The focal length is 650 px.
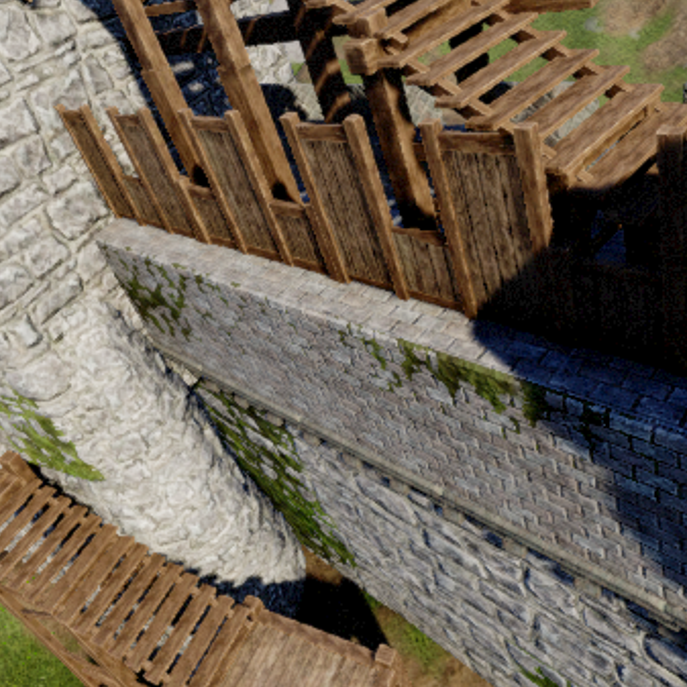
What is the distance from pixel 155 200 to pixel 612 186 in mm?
7302

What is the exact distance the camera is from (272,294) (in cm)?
836

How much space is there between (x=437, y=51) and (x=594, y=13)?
12942 mm

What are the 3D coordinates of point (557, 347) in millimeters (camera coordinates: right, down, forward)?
(2023, 7, 6157)

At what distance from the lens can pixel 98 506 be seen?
13.5m

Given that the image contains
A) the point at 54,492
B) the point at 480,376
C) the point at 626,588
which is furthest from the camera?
the point at 54,492

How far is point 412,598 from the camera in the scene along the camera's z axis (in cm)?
1386

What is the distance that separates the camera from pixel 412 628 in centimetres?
1497

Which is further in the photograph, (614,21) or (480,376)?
(614,21)

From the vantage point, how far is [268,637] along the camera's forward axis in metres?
13.0

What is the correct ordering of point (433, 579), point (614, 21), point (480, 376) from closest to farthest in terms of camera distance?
point (480, 376)
point (433, 579)
point (614, 21)

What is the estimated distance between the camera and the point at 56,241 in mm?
11041

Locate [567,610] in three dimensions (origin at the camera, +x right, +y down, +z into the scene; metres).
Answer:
(3.11, 3.62, 9.45)

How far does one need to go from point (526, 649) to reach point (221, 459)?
6835 millimetres

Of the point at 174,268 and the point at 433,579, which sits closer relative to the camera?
the point at 174,268

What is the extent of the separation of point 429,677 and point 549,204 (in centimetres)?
1192

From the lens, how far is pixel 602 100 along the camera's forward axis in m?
46.5

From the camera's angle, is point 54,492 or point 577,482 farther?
point 54,492

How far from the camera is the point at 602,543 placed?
6778 mm

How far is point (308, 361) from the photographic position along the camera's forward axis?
877cm

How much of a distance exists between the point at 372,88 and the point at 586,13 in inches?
2115

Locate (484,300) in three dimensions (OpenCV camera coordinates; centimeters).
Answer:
(143, -46, 656)

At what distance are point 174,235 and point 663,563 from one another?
8.18m
